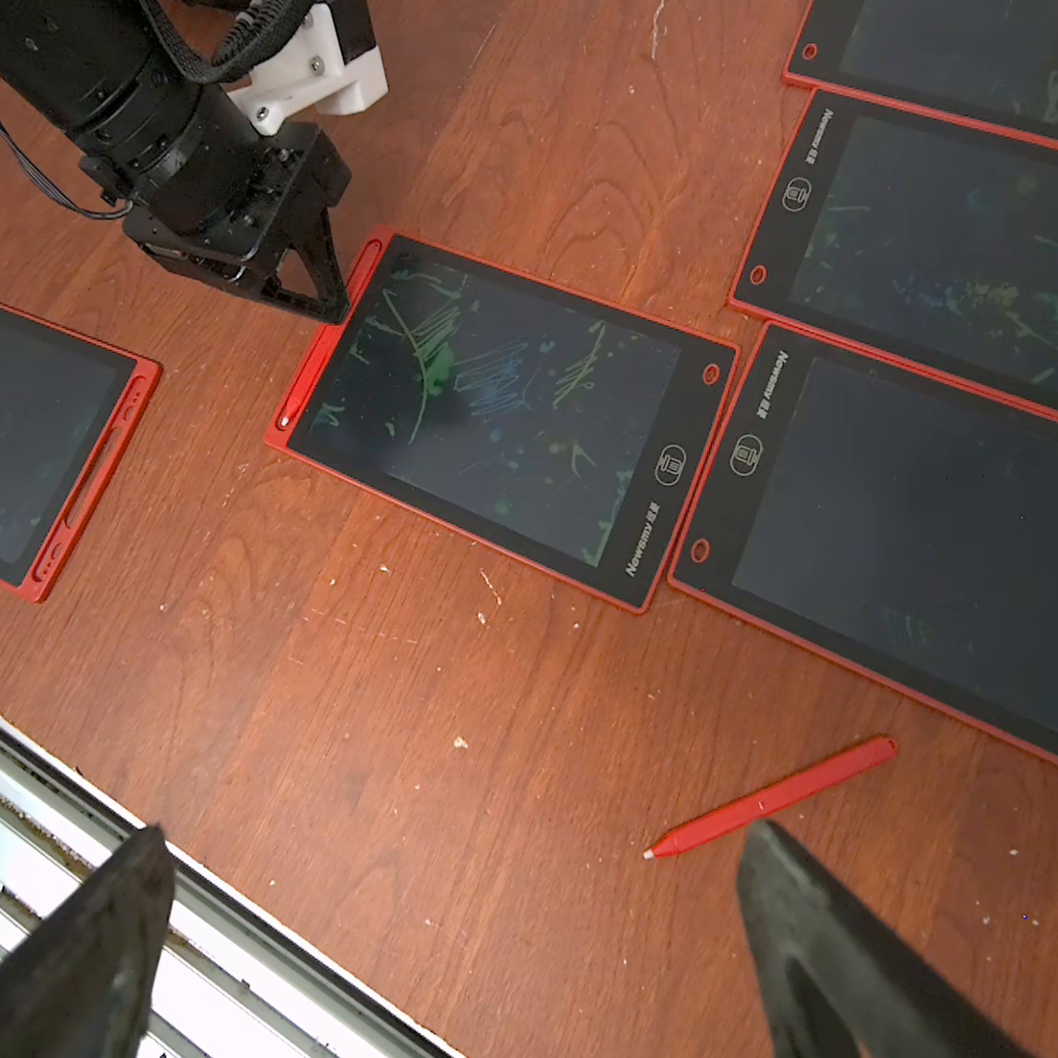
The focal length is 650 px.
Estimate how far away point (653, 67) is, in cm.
38.7
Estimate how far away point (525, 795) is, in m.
0.293
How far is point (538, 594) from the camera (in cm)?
31.6
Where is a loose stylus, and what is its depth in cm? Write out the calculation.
Location: (770, 796)
Edges: (645, 857), (895, 742)
Apparent span = √((895 − 645)² + (857 − 742)²) = 275 px
True span ≈ 11.8 cm
Distance = focal length × true span / apparent span = 650 × 11.8 / 275 = 27.9 cm
